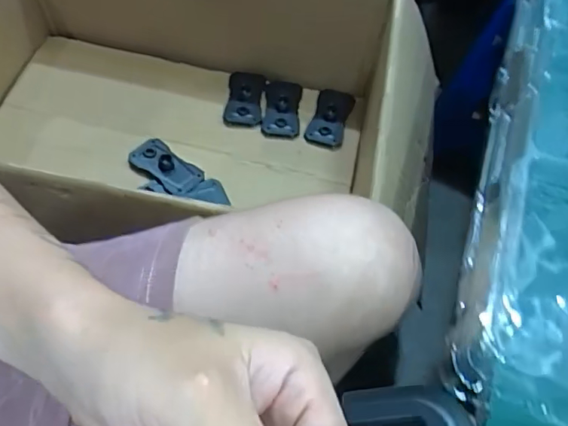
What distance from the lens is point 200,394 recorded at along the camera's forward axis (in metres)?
0.146

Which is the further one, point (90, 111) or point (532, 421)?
point (90, 111)

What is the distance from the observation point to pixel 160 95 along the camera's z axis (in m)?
0.831

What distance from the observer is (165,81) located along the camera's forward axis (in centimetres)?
83.9

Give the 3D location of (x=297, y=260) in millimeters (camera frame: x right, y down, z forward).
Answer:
(8, 28, 301)

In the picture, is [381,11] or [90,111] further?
[90,111]

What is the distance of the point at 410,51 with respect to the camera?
2.077 ft

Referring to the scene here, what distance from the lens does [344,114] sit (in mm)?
804

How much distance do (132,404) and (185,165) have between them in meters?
0.634

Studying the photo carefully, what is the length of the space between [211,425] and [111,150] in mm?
693

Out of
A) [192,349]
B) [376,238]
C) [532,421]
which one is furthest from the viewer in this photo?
[376,238]

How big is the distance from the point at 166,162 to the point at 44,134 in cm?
21.7

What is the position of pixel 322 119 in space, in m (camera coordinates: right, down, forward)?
(0.061, -0.147, 0.807)

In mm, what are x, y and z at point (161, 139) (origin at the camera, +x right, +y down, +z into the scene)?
(-187, -112, 788)

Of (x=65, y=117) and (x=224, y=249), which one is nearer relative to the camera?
(x=224, y=249)

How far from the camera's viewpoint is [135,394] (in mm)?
151

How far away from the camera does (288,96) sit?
2.723ft

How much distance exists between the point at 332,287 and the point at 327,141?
0.522 meters

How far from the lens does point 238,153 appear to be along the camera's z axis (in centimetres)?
79.2

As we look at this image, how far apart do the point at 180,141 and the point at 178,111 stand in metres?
0.055

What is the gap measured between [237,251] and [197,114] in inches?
21.61

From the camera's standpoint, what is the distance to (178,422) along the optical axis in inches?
5.68

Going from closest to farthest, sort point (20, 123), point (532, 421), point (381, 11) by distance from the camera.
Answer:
point (532, 421) < point (381, 11) < point (20, 123)
